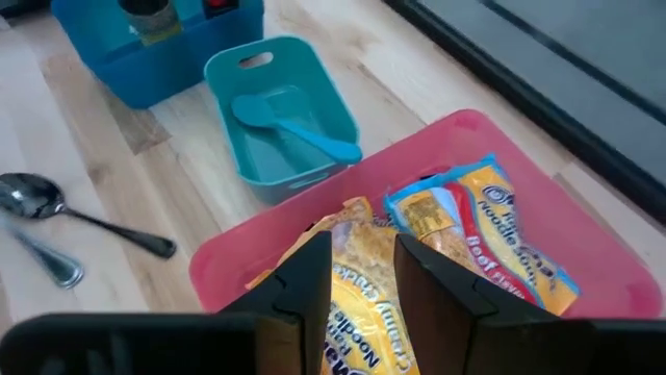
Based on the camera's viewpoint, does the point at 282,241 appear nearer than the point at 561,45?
Yes

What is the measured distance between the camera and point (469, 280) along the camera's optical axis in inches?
2.80

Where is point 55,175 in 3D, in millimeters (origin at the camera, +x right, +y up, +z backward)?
(-266, 13, -321)

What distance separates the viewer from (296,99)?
1.193ft

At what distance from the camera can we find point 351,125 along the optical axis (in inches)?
11.20

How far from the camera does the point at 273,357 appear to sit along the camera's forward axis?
4.2 cm

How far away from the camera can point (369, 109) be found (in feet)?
1.20

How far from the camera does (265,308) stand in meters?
0.06

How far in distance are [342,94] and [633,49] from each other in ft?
7.11

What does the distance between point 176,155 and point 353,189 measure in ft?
0.61

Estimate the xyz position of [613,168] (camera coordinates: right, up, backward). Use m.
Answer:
(0.267, 0.020, -0.319)

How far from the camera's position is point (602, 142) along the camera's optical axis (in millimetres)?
331

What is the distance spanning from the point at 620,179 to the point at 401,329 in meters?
0.27

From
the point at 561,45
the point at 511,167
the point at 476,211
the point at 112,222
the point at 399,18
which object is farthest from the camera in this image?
the point at 561,45

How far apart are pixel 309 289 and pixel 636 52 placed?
7.916 ft

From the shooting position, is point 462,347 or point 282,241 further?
point 282,241

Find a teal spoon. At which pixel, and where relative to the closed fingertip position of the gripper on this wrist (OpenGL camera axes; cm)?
[324, 145], offset (-1.8, 5.4, -16.4)

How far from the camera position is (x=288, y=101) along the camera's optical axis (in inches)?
14.30

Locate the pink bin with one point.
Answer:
[583,208]
